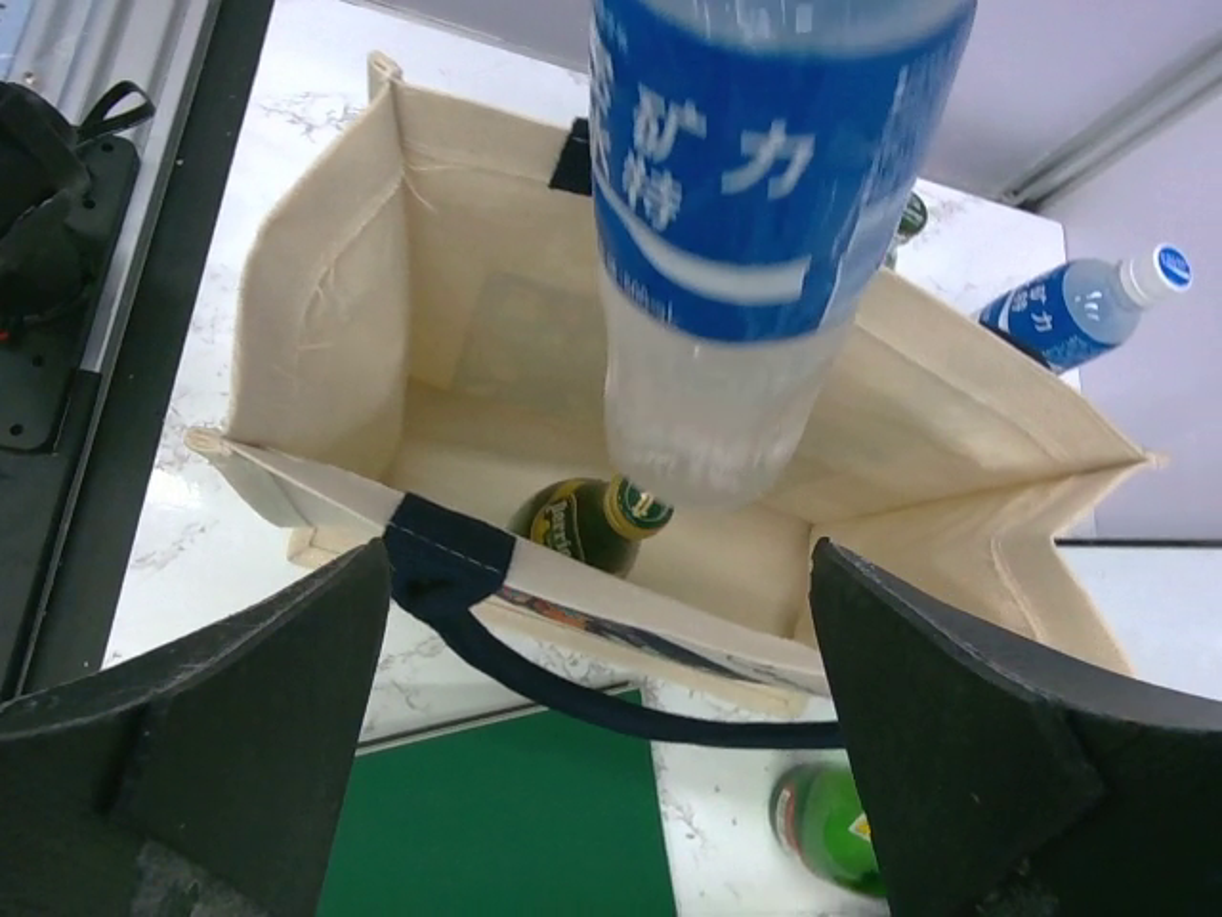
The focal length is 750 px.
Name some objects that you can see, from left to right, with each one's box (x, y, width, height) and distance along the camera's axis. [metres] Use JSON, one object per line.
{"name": "green mat", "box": [319, 713, 357, 204], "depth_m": 0.415}
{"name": "green glass bottle", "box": [508, 476, 164, 101], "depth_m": 0.332}
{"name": "green glass bottle", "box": [769, 764, 117, 134], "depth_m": 0.426}

